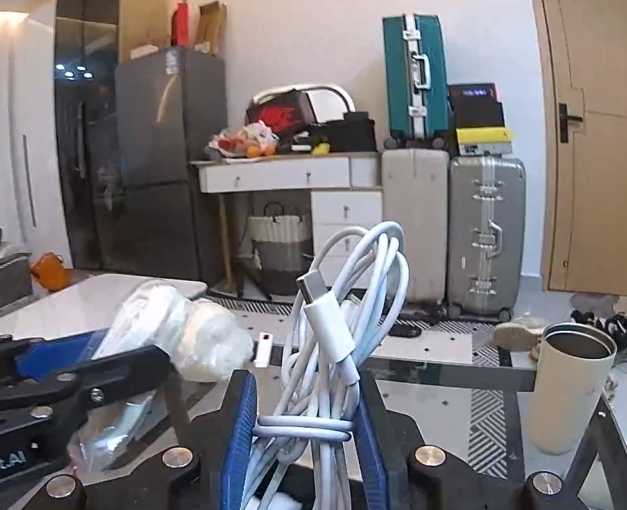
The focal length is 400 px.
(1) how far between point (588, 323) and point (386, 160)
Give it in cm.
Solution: ~113.3 centimeters
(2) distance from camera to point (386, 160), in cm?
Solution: ~169.0 centimeters
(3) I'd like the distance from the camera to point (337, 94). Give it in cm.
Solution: ~208.4 centimeters
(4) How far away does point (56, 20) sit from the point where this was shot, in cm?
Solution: ~216.7 centimeters
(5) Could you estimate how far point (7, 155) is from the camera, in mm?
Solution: ~2586 millimeters
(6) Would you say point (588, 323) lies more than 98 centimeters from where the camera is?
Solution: Yes
